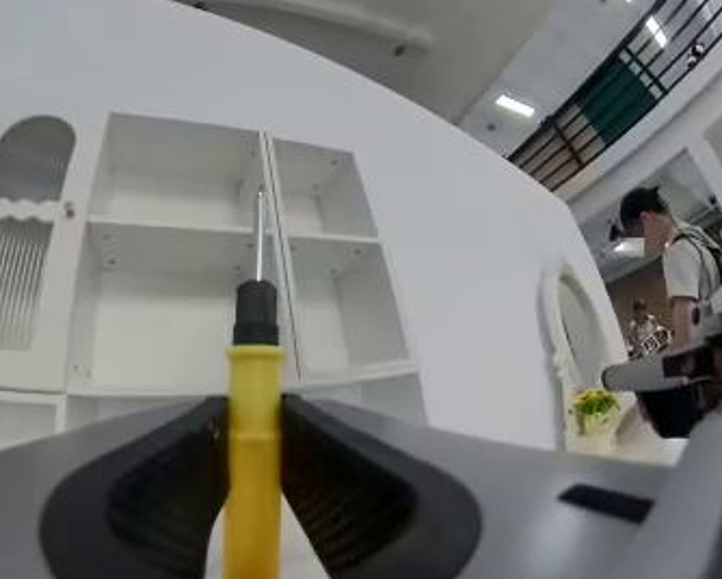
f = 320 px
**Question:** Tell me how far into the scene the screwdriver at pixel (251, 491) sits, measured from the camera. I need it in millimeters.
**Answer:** 105

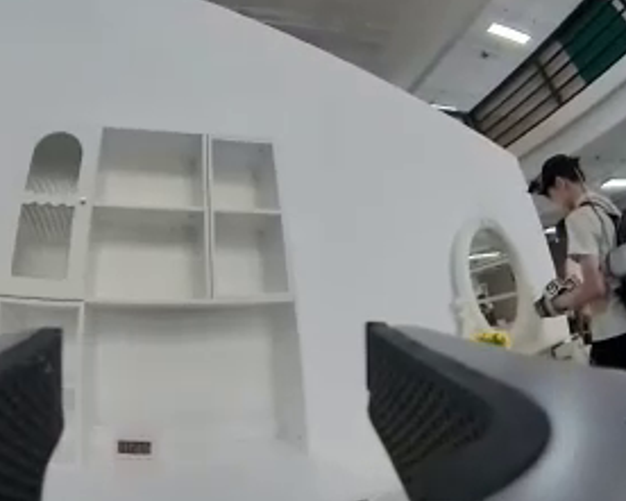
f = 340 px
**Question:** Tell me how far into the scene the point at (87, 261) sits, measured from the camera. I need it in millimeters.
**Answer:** 925

